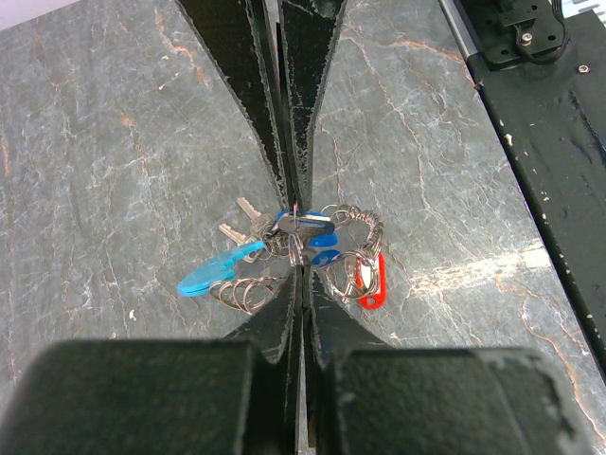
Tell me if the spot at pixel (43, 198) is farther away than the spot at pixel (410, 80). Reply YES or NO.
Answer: YES
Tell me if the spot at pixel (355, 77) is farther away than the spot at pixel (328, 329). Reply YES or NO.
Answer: YES
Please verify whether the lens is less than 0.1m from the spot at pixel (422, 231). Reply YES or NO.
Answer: NO
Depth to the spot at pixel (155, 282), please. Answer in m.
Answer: 0.343m
